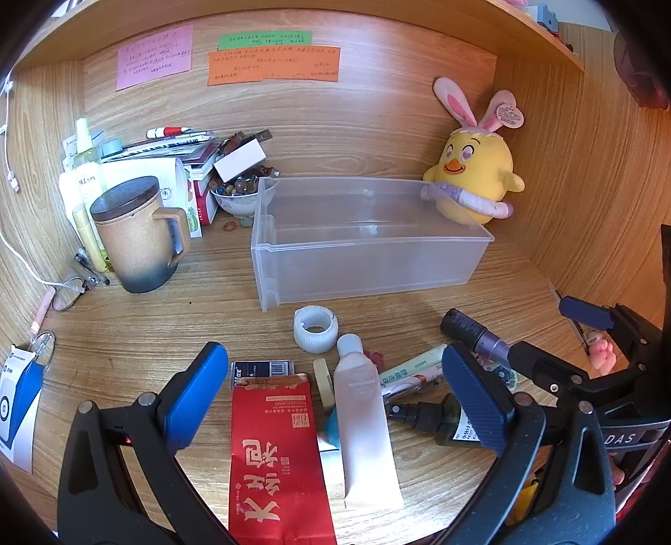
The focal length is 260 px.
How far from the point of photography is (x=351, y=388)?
6.49 inches

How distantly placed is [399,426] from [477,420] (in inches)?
4.88

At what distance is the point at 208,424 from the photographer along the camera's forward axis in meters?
0.156

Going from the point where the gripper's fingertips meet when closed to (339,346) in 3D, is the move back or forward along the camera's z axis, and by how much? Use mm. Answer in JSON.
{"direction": "forward", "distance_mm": 77}

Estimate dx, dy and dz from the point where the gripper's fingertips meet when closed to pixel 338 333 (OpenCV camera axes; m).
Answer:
(0.003, 0.025, 0.107)

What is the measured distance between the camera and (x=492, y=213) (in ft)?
1.089

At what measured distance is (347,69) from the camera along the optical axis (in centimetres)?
32.7

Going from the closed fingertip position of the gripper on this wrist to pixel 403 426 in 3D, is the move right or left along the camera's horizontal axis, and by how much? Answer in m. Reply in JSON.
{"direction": "right", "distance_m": 0.054}

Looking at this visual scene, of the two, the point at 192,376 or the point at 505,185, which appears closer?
the point at 192,376

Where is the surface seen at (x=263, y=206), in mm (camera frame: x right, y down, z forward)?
(-81, -74, 278)

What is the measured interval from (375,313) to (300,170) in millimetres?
298

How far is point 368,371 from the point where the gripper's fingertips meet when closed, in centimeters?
6.7

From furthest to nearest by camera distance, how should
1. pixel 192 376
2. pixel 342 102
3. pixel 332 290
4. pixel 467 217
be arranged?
1. pixel 342 102
2. pixel 467 217
3. pixel 332 290
4. pixel 192 376

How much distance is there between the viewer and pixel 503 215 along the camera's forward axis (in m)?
0.337

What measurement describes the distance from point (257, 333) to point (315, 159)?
323mm

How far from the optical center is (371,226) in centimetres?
38.9

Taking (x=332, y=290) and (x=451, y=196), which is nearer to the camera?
(x=332, y=290)

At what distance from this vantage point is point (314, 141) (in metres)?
0.402

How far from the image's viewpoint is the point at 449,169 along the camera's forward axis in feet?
1.243

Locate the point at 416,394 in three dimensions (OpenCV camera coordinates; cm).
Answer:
(6.9, 10.4, 19.1)

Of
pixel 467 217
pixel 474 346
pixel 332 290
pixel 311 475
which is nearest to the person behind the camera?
pixel 311 475

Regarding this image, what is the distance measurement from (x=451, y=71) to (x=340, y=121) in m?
0.247

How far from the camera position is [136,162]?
219mm

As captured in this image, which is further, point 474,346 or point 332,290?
point 332,290

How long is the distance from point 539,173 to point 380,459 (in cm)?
46.7

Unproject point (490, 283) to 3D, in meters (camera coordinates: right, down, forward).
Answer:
(0.214, 0.017, 0.309)

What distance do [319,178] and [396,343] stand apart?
0.232 meters
